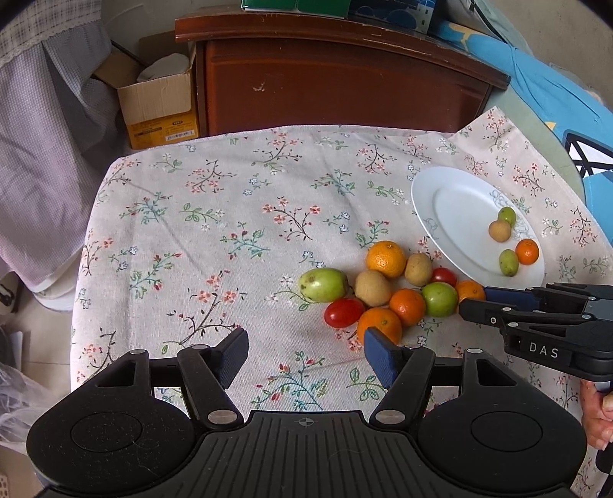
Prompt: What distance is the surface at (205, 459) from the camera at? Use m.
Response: 0.045 m or so.

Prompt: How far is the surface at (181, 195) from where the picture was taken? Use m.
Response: I'd estimate 0.272 m.

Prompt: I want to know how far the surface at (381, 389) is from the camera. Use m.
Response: About 0.187 m from the camera.

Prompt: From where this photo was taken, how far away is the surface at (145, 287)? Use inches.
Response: About 8.1 in from the camera.

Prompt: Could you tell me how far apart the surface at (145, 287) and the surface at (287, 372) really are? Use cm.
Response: Around 13.2 cm, point to point.

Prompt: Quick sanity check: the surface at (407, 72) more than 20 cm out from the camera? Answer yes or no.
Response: yes

